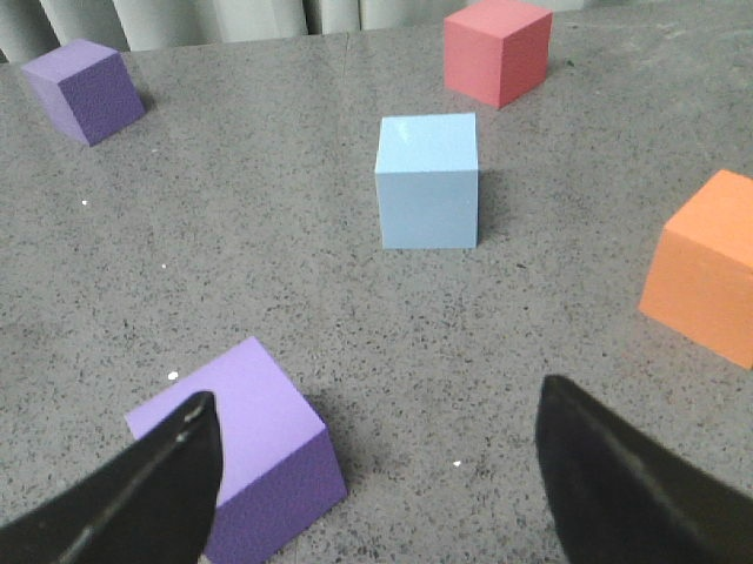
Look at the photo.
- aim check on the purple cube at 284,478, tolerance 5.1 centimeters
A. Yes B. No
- B
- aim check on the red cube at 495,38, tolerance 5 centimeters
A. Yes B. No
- B
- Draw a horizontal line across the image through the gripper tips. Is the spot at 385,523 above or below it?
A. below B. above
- A
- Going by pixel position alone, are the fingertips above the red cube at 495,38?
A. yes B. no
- B
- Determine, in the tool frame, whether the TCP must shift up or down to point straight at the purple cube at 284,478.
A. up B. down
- B
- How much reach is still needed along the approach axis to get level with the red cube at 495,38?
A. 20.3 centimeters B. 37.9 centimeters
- B
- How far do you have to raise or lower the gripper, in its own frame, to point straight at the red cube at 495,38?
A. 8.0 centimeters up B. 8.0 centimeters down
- A
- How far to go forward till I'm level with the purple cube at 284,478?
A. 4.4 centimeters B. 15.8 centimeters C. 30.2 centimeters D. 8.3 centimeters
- D
